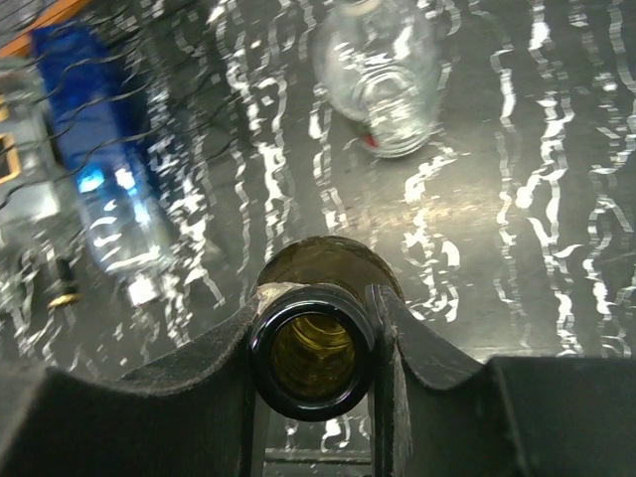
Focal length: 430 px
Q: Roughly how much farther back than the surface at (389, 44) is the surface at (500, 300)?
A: 12.8 cm
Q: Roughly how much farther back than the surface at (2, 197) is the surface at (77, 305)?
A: 7.2 cm
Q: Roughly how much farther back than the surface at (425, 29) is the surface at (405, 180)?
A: 14.1 cm
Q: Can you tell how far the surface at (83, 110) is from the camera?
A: 45.6 cm
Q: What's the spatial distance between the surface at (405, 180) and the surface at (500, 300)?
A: 15.1 cm
